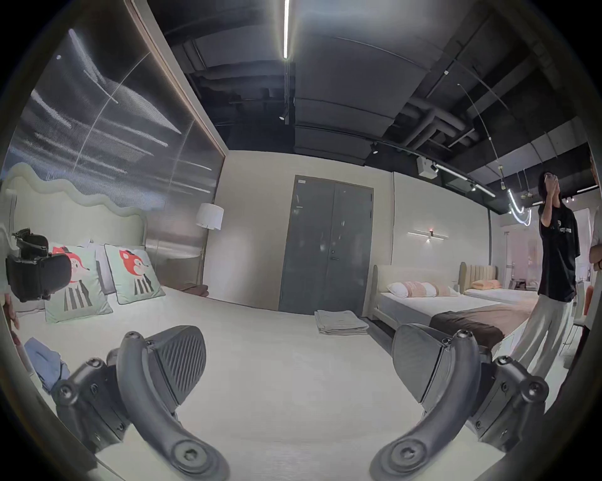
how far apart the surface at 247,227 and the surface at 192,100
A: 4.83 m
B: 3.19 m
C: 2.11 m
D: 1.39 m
C
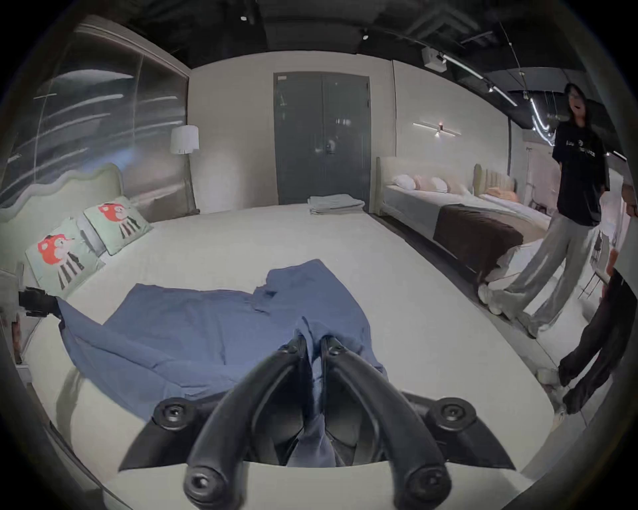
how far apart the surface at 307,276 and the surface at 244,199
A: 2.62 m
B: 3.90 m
A
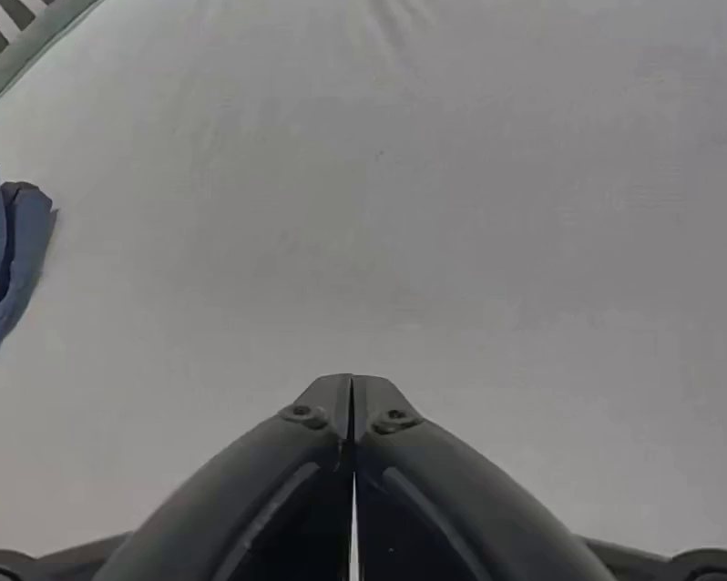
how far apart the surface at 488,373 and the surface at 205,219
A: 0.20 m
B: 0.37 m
A
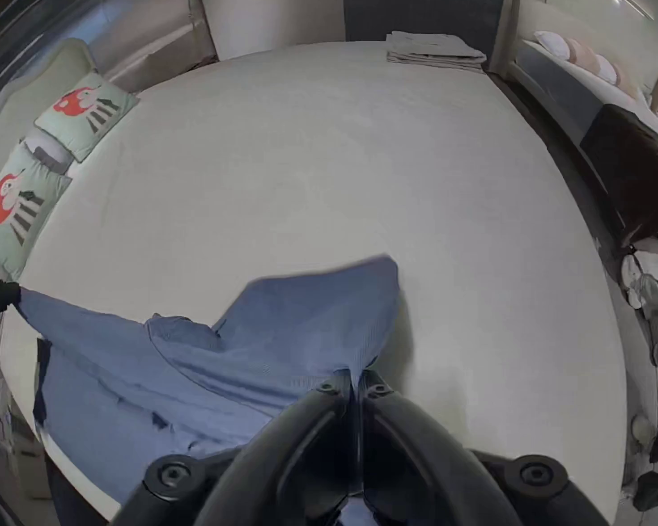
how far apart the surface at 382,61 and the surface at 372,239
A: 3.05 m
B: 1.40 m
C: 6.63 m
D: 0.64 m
D
